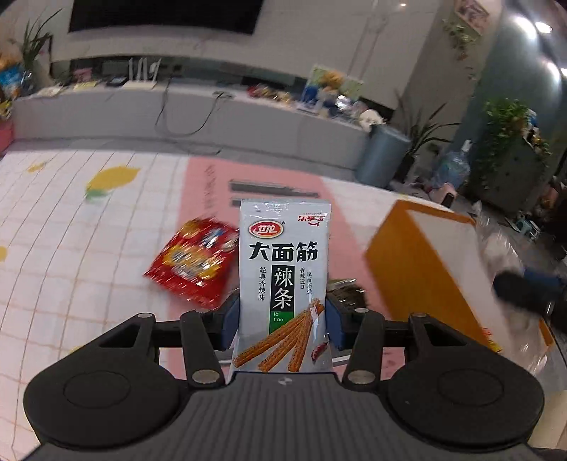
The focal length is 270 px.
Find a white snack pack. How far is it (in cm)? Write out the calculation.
Position in the image: (284, 235)
Edges: (240, 285), (326, 285)
Size in the image = 326 - 240 = 86 px
Physical size ≈ 4.7 cm
Distance from the camera = focal length * physical size / size in the image = 270 * 4.7 / 86 = 14.8 cm
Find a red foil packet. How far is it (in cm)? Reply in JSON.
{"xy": [194, 265], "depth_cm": 28.0}
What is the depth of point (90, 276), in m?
0.245
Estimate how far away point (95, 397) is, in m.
0.046
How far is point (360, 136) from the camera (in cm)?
156.5
